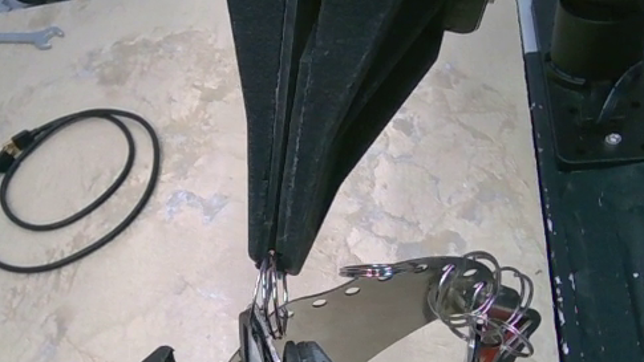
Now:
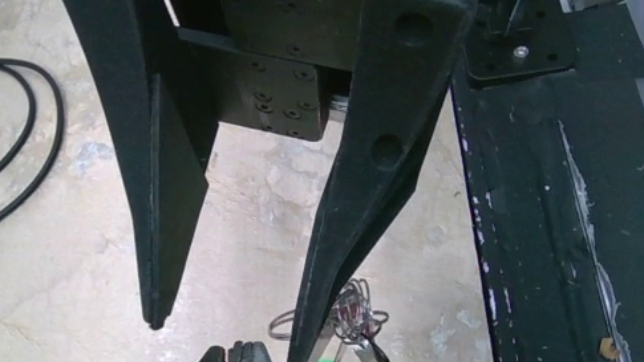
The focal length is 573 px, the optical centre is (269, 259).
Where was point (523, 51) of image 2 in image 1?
[616, 138]
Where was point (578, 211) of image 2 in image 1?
out of view
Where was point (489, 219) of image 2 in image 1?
[571, 300]
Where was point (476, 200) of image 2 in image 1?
[558, 280]
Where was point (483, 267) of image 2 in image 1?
[563, 348]
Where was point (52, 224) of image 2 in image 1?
[136, 262]
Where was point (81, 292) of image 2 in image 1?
[155, 329]
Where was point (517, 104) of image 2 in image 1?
[606, 189]
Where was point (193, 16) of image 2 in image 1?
moved
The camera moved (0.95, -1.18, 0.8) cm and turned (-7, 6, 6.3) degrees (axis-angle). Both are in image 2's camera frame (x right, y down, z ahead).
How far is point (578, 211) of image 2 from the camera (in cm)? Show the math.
Same point in image 1: out of view, so can't triangulate
Depth by eye ≈ 34.4 cm
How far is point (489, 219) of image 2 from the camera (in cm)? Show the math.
Same point in image 1: (571, 300)
Lens distortion: small
With the camera's turn undone = (571, 300) rotated by (7, -6, -6.3) degrees = (497, 201)
Parallax in y = 201 - 219 = -18 px
Pixels from centre = 201 - 259 = -58 px
Depth = (focal length × move down - pixels from centre × move ahead) / parallax = (573 × (-1.18) - (-58) × 0.8) / (-18) = (-676.14 - (-46.4)) / (-18) = -629.74 / (-18) = 35.0 cm
